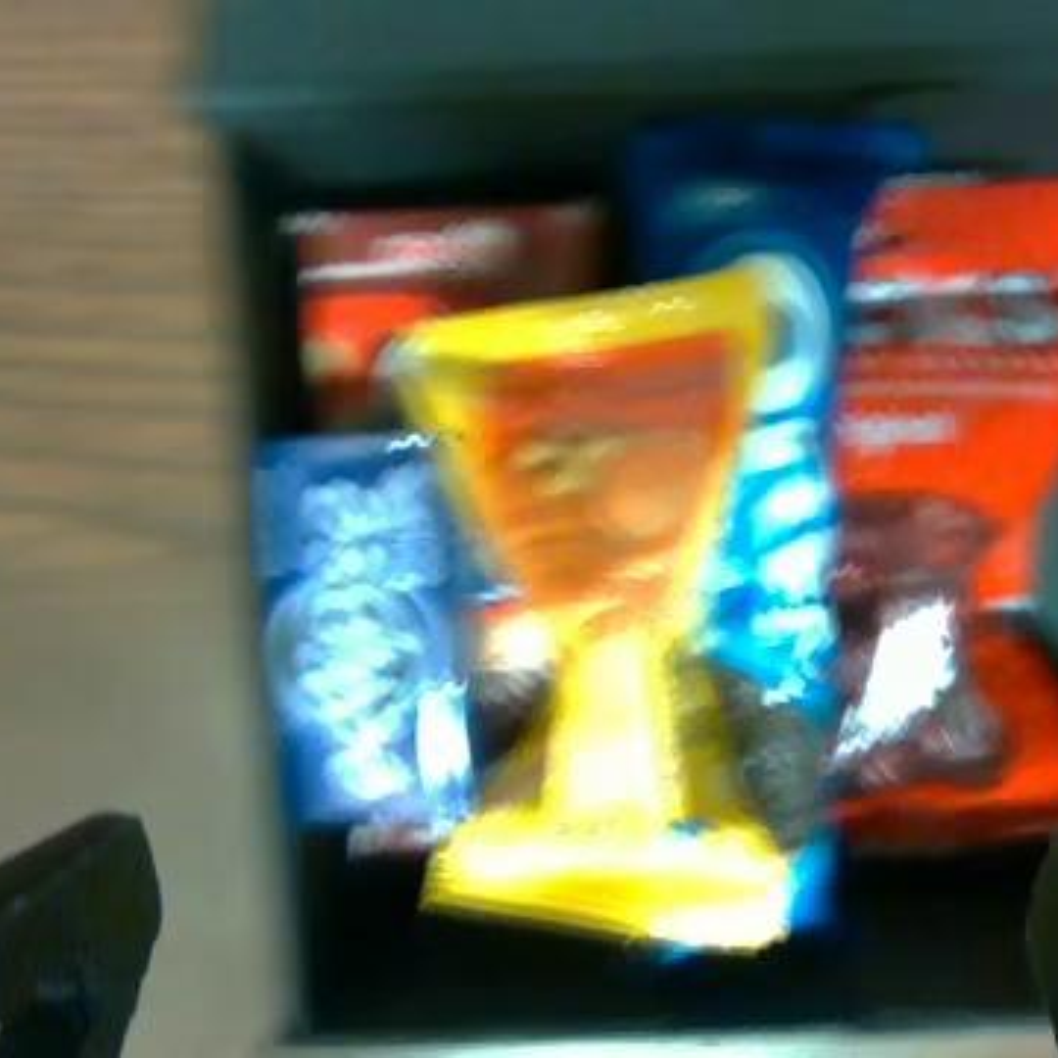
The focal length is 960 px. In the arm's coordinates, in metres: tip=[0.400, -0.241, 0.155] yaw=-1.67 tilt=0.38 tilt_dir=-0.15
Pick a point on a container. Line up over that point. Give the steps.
Container: pixel (380, 101)
Going straight down, the gripper lands at: (572, 698)
Error right in the image ≈ -0.034 m
Error up in the image ≈ 0.103 m
Image right, in the arm's axes = (cos(yaw), sin(yaw)) = (cos(-1.67), sin(-1.67)) = (-0.099, -0.995)
Image up, in the arm's axes = (-sin(yaw), cos(yaw)) = (0.995, -0.099)
Move = error right * image right + error up * image up = -0.034 * (-0.099, -0.995) + 0.103 * (0.995, -0.099) = (0.106, 0.024) m
New position = tip + move = (0.400, -0.241) + (0.106, 0.024) = (0.506, -0.217) m
Distance to move = sqrt(0.106^2 + 0.024^2) = 0.109 m
Already lined up (within 0.02 m)? 0.109 >= 0.02, so no
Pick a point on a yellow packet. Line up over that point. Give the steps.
Yellow packet: pixel (583, 395)
Going straight down, the gripper lands at: (572, 698)
Error right in the image ≈ 0.002 m
Error up in the image ≈ 0.051 m
Image right, in the arm's axes = (cos(yaw), sin(yaw)) = (cos(-1.67), sin(-1.67)) = (-0.099, -0.995)
Image up, in the arm's axes = (-sin(yaw), cos(yaw)) = (0.995, -0.099)
Move = error right * image right + error up * image up = 0.002 * (-0.099, -0.995) + 0.051 * (0.995, -0.099) = (0.051, -0.007) m
New position = tip + move = (0.400, -0.241) + (0.051, -0.007) = (0.451, -0.248) m
Distance to move = sqrt(0.051^2 + (-0.007)^2) = 0.051 m
Already lined up (within 0.02 m)? 0.051 >= 0.02, so no
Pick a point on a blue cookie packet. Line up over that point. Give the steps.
Blue cookie packet: pixel (354, 545)
Going straight down, the gripper lands at: (572, 698)
Error right in the image ≈ -0.041 m
Error up in the image ≈ 0.024 m
Image right, in the arm's axes = (cos(yaw), sin(yaw)) = (cos(-1.67), sin(-1.67)) = (-0.099, -0.995)
Image up, in the arm's axes = (-sin(yaw), cos(yaw)) = (0.995, -0.099)
Move = error right * image right + error up * image up = -0.041 * (-0.099, -0.995) + 0.024 * (0.995, -0.099) = (0.028, 0.038) m
New position = tip + move = (0.400, -0.241) + (0.028, 0.038) = (0.428, -0.203) m
Distance to move = sqrt(0.028^2 + 0.038^2) = 0.047 m
Already lined up (within 0.02 m)? 0.047 >= 0.02, so no
